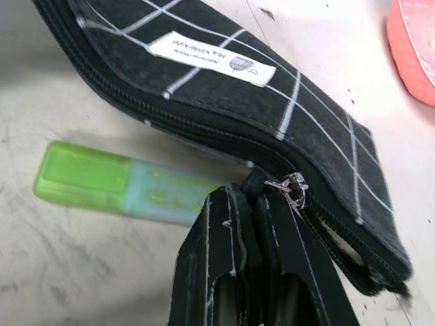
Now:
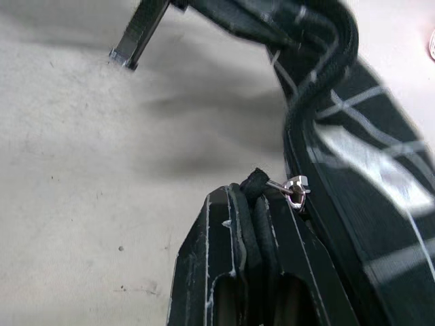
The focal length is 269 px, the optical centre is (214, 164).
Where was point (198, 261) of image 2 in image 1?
on the gripper
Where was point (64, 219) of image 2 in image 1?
out of view
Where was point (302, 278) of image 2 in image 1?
on the gripper
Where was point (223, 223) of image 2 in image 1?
on the gripper
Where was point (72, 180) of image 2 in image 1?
out of view
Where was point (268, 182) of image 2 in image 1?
on the gripper
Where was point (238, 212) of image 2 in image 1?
on the gripper
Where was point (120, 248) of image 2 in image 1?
out of view
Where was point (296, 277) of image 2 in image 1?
on the gripper
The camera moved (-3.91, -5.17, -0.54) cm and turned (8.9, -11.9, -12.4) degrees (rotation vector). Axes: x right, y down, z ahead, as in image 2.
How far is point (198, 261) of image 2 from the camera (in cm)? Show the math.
In image 1: it moves with the camera, so can't triangulate
Estimated depth: about 6.1 cm
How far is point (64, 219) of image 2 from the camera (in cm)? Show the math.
In image 1: out of view, so can't triangulate
Estimated depth: about 12.8 cm
